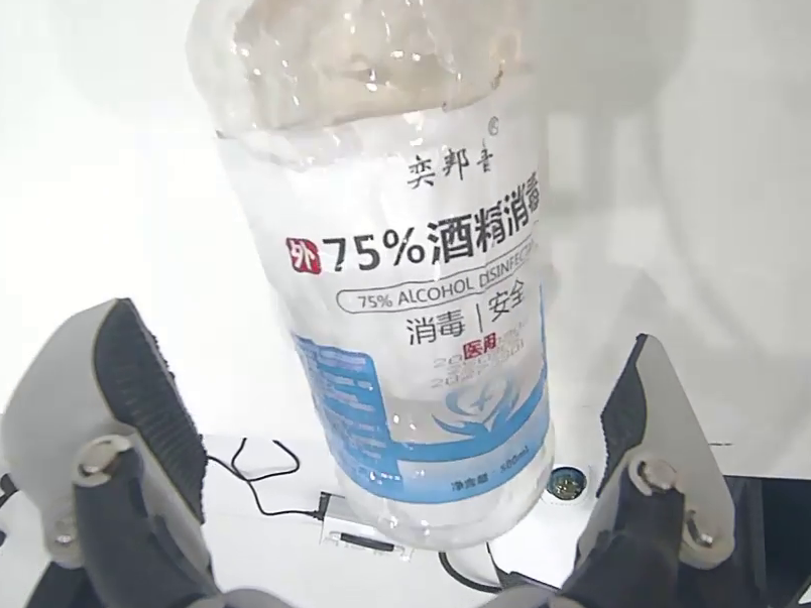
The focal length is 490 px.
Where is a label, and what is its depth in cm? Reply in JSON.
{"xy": [397, 253], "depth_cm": 8.8}
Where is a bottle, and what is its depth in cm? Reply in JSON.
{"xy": [447, 404], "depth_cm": 10.5}
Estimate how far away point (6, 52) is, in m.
0.135
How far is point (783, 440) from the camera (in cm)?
17.4
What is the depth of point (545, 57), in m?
0.119
